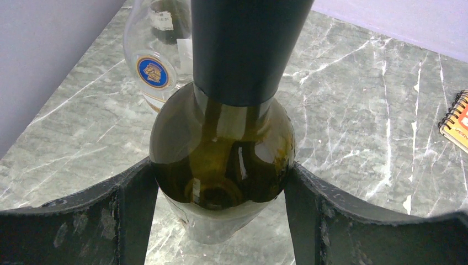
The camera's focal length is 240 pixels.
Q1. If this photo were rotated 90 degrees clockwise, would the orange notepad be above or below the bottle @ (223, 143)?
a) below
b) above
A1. a

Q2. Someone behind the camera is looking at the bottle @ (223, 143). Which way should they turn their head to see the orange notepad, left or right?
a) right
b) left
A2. a

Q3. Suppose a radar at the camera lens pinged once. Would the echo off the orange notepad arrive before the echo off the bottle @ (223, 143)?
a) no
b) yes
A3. a

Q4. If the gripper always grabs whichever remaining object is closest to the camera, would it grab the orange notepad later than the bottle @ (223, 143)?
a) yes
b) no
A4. a

